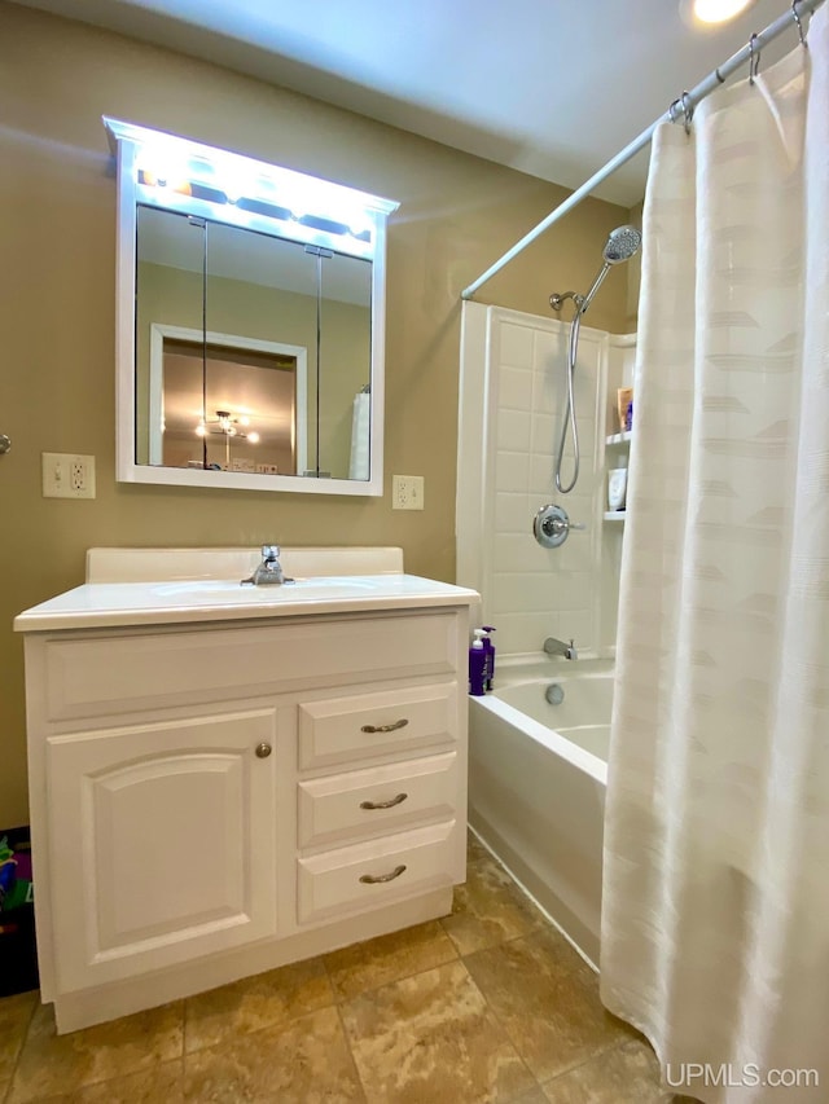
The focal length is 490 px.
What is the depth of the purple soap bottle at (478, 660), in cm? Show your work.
Edge pixels: (478, 631), (478, 697)
True size ≈ 20.8 cm
Size in the image = 697 − 631 = 66 px
Distance = focal length × true size / size in the image = 490 × 20.8 / 66 = 154.4 cm
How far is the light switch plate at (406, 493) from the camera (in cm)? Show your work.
Edge pixels: (408, 475), (408, 511)
True size ≈ 11.6 cm
Size in the image = 511 − 475 = 36 px
Distance = focal length × true size / size in the image = 490 × 11.6 / 36 = 157.9 cm
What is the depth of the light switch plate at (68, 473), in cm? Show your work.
Edge pixels: (41, 475), (95, 475)
True size ≈ 13.4 cm
Size in the image = 95 − 41 = 54 px
Distance = focal length × true size / size in the image = 490 × 13.4 / 54 = 121.6 cm
